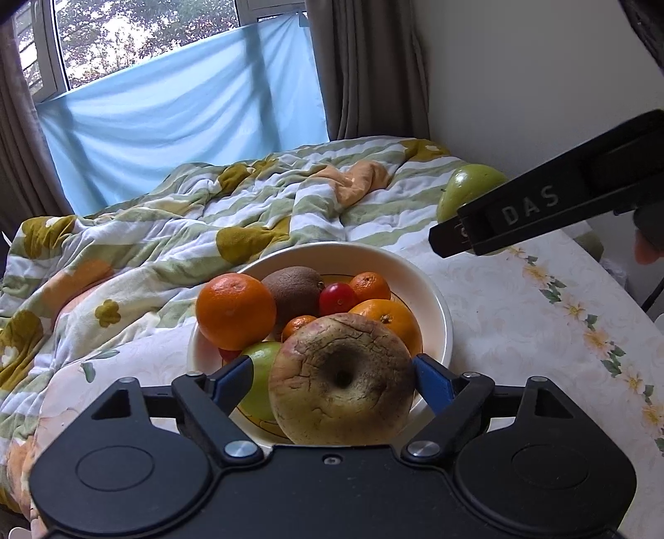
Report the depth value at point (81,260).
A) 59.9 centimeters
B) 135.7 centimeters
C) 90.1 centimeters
A
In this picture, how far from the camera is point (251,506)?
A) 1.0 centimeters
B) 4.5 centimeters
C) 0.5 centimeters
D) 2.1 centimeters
B
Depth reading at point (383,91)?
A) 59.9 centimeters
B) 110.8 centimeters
B
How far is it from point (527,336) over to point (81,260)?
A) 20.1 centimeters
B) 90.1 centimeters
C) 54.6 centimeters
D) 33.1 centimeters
B
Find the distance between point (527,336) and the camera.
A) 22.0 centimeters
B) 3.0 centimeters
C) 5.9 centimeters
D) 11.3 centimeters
A
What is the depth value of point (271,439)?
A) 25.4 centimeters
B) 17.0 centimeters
B
